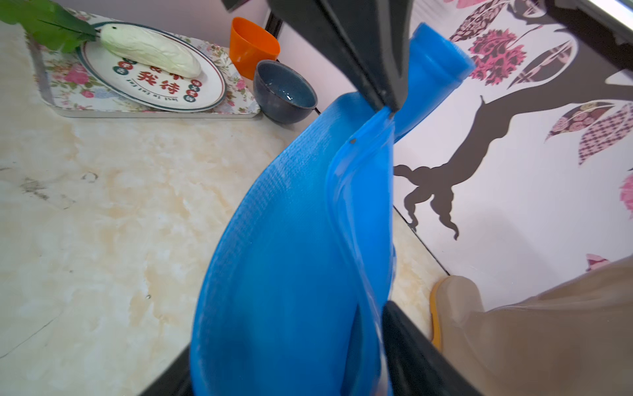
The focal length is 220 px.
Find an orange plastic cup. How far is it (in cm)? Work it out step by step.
Pixel: (245, 54)
Edge pixels: (231, 24), (261, 60)
Span in pixels = sqrt((261 - 231)^2 + (60 - 24)^2) = 47 px
Actual span ≈ 9.9 cm
Depth = focal length * actual span / span in pixels = 220 * 9.9 / 47 = 46.3 cm
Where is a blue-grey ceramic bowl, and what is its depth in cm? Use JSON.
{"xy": [273, 75], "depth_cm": 48.5}
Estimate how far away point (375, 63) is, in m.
0.10
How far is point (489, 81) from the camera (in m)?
0.41
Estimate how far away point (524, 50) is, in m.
0.37
